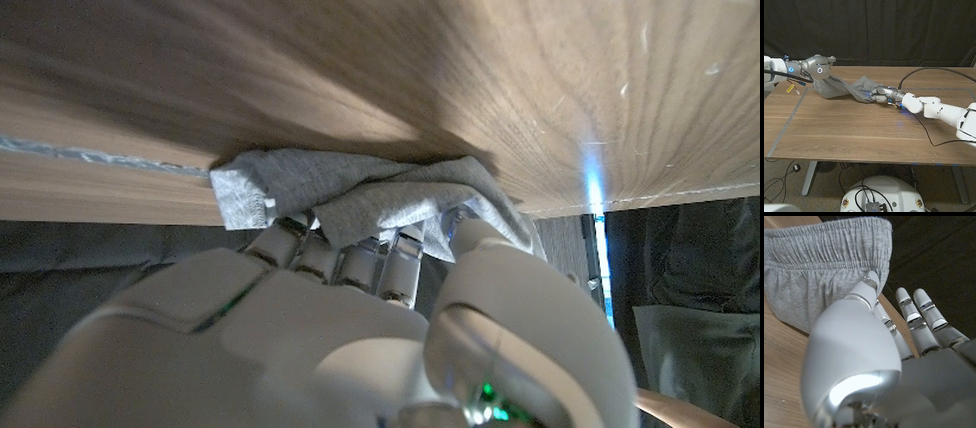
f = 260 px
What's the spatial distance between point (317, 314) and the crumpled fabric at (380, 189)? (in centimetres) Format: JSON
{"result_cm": 5}

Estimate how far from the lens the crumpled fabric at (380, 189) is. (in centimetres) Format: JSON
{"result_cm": 10}

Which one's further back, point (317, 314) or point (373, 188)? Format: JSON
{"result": "point (373, 188)"}

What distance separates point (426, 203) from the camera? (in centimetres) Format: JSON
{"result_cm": 11}

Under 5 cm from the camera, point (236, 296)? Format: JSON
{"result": false}

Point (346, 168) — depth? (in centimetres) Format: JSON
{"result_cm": 10}

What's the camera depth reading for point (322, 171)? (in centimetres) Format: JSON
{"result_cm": 10}

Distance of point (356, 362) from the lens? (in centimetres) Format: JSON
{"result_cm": 6}

